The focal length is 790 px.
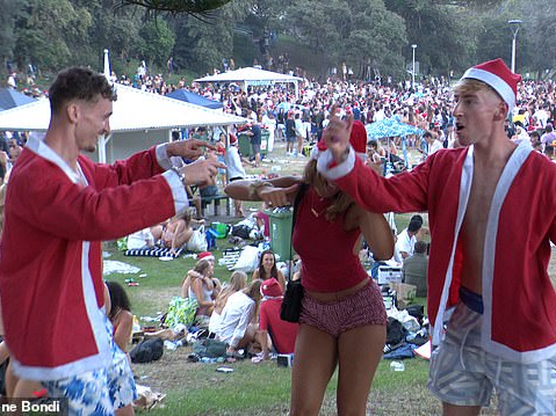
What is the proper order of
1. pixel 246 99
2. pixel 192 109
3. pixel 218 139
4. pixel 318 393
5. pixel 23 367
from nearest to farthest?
1. pixel 23 367
2. pixel 318 393
3. pixel 192 109
4. pixel 218 139
5. pixel 246 99

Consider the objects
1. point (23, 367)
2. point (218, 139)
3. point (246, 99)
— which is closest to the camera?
point (23, 367)

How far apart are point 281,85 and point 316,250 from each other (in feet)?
164

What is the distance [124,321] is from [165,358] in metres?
2.41

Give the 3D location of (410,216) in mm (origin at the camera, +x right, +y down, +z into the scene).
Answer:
(2988, 183, 17704)

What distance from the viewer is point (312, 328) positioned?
3901 millimetres

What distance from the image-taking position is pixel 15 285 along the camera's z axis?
289cm

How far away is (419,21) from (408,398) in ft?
218

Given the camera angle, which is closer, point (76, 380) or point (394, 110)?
point (76, 380)

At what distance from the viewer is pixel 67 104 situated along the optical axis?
302cm

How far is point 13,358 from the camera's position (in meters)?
3.01

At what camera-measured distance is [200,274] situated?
1048 centimetres

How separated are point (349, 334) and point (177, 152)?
122 centimetres

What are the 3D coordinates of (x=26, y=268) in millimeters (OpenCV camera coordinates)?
(-909, 218, 2881)

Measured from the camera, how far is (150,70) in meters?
53.0

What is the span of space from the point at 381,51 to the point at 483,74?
60.0 meters

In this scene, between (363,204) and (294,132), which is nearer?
(363,204)

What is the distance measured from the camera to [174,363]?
8.21 m

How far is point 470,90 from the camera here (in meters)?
3.46

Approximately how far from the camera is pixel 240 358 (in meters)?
8.57

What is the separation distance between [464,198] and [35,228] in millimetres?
1766

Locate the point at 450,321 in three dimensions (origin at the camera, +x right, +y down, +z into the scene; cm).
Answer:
(78, 51, 353)

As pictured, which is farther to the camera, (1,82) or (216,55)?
(216,55)
